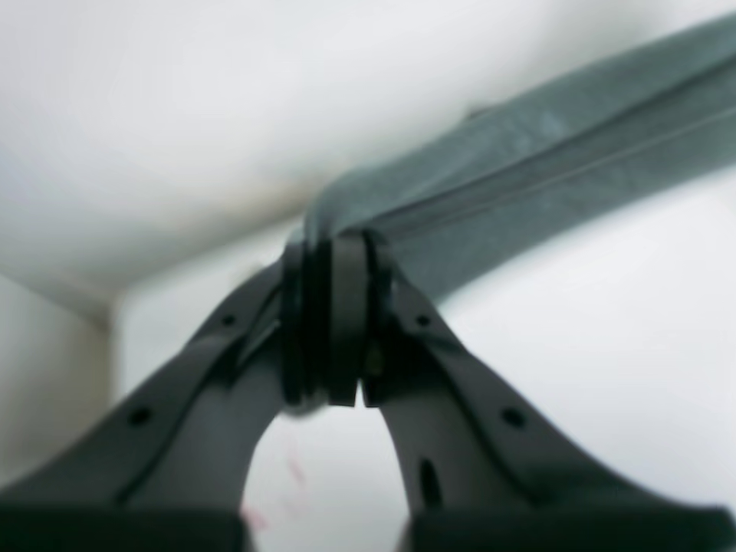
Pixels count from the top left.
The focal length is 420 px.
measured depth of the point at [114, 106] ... 46.0cm
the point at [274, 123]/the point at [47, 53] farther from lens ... the point at [274, 123]
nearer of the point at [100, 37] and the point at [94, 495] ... the point at [94, 495]
